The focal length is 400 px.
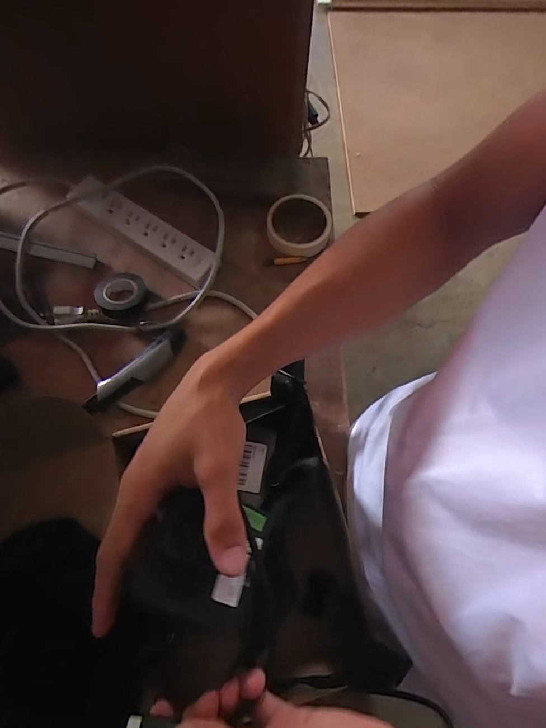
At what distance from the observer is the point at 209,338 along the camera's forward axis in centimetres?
52.4

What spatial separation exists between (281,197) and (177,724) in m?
0.56

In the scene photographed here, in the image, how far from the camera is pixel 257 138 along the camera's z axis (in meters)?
0.88

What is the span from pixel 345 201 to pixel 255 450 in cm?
157.7

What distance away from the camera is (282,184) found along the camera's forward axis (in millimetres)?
573

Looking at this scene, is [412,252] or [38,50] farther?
[38,50]

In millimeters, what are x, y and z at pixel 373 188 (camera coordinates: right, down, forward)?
(444, -771, 1747)

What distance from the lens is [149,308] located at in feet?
1.73

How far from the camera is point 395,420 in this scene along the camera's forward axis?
356 millimetres

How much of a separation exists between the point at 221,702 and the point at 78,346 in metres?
0.41

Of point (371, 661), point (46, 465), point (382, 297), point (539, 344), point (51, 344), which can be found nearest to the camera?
point (539, 344)

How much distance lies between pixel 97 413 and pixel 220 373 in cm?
26.1

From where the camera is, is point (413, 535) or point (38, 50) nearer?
point (413, 535)

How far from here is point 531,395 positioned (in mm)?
231

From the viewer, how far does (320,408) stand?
19.19 inches

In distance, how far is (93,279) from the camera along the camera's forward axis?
548 millimetres

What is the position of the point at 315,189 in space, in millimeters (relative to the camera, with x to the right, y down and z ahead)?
(63, -261, 593)

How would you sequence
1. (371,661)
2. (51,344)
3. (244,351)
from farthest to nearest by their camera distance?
(51,344)
(371,661)
(244,351)

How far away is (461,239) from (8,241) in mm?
548

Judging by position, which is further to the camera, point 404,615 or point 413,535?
point 404,615

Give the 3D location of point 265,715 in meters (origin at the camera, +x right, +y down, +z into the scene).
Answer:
(-0.004, 0.210, 0.236)

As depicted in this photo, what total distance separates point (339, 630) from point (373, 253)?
0.35 meters

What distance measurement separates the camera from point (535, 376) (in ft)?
0.75
